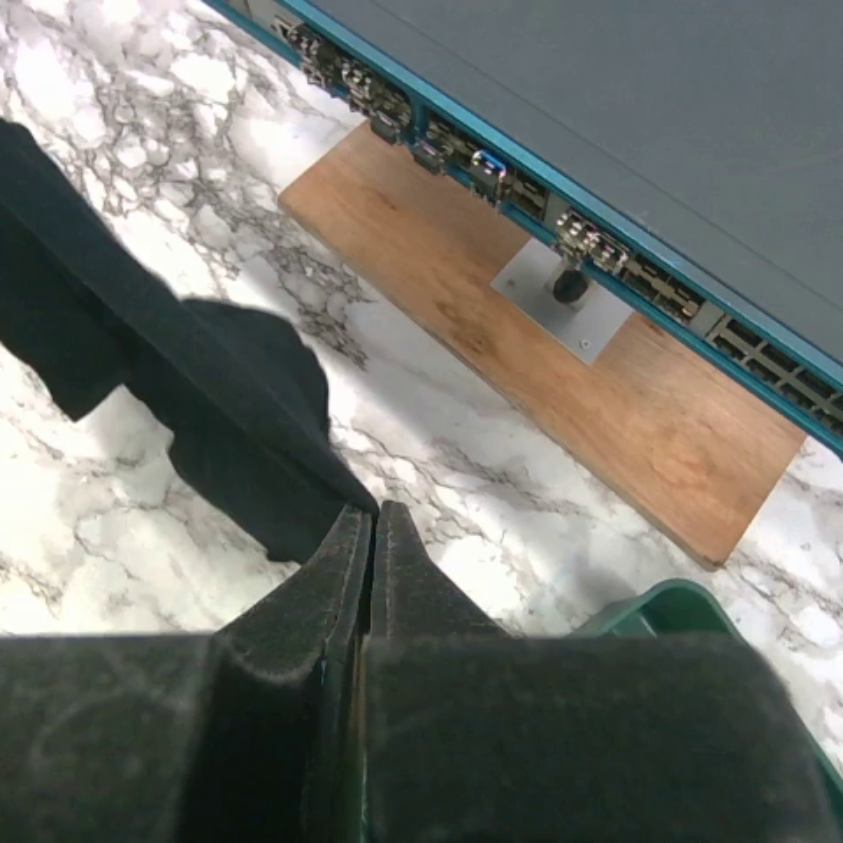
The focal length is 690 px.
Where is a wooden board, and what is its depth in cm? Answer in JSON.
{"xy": [652, 417], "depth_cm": 53.0}
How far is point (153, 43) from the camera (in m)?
0.58
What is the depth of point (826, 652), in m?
0.51
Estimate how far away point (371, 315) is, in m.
0.54
